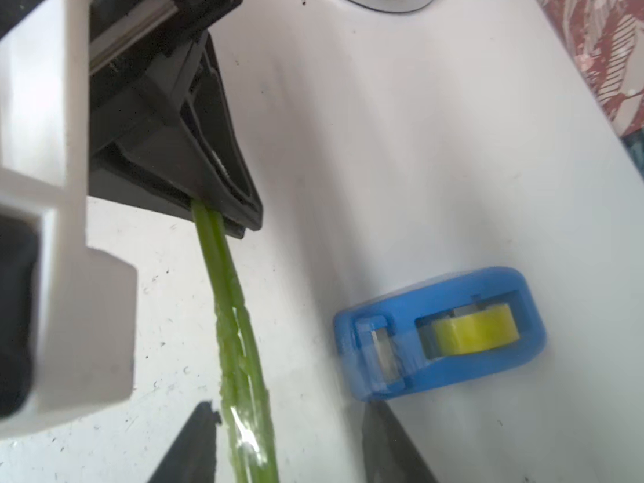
Q: Point (290, 450) — depth (meters)? Digits only.
A: 0.240
Q: which is deeper point (54, 52) or point (608, 115)
A: point (608, 115)
Q: Find the distance between point (164, 150) and the camera. (in meters) Digits only.
A: 0.116
Q: How far into the scene is point (319, 275), counting from the camera (meters)? Digits only.
A: 0.269
Q: What is the distance between point (297, 172) and point (164, 150), measured point to point (meters)? Digits only.
A: 0.170
Q: How long would a straight line from point (290, 450) to point (608, 115) be (meters)? Digits only.
A: 0.441
Q: More than 0.18 m between the camera and point (297, 172)?
A: yes
Q: Please report the distance between the lens and point (171, 129). (in meters) Digits only.
A: 0.110
